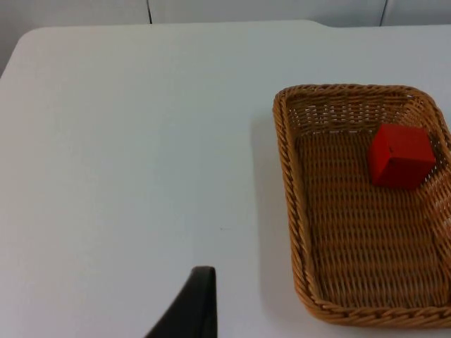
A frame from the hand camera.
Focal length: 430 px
Ignore everything else; how wide is the cube?
=> around 7.2 cm
What depth does the camera see the cube at?
=> around 45.6 cm
Find the depth of the basket.
=> around 47.9 cm
